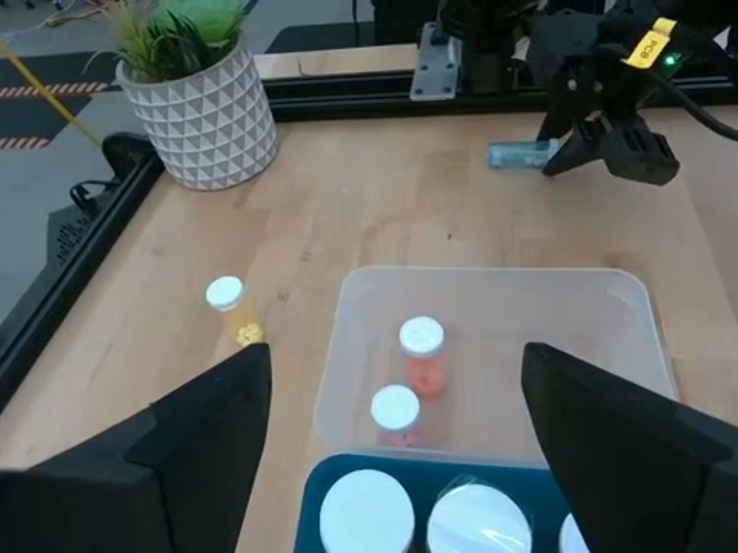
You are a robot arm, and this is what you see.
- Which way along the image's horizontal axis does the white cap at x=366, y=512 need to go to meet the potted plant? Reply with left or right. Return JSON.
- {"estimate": "left"}
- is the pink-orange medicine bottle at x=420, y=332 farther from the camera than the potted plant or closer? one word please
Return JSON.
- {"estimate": "closer"}
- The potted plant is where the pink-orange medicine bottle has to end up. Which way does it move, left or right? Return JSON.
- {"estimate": "left"}
